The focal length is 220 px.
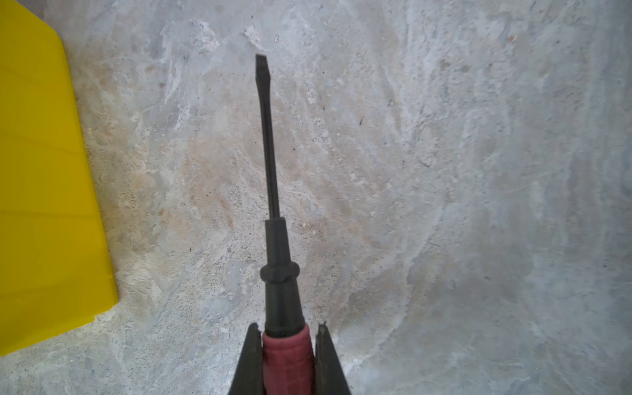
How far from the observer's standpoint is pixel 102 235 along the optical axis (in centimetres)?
15.8

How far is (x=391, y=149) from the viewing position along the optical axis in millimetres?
149

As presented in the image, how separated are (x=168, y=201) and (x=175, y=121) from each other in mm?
57

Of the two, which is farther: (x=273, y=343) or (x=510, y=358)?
(x=510, y=358)

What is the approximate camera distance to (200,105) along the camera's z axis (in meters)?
0.165

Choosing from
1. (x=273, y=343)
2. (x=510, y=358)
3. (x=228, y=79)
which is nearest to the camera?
(x=273, y=343)

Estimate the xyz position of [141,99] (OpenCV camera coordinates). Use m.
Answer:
(-0.136, -0.071, 0.170)

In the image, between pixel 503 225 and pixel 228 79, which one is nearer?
pixel 503 225

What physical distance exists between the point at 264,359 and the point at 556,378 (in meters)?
0.170

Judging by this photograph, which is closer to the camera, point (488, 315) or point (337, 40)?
point (488, 315)

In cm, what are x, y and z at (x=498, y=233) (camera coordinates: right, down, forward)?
(10.9, 2.1, 13.7)

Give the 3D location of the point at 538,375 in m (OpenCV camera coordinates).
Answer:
(0.127, 0.095, 0.128)

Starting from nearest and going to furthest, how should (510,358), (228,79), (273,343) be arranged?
(273,343) < (510,358) < (228,79)

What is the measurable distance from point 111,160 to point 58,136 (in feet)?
0.102

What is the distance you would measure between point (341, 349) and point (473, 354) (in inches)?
3.05

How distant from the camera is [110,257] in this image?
0.520 ft

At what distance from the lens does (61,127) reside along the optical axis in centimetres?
15.5

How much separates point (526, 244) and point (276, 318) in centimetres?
15.2

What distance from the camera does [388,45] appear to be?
15.6cm

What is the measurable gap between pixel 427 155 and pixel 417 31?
7.9cm

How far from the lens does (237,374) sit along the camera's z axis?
2.28 inches

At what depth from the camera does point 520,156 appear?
141 millimetres

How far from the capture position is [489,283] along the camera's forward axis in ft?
0.442
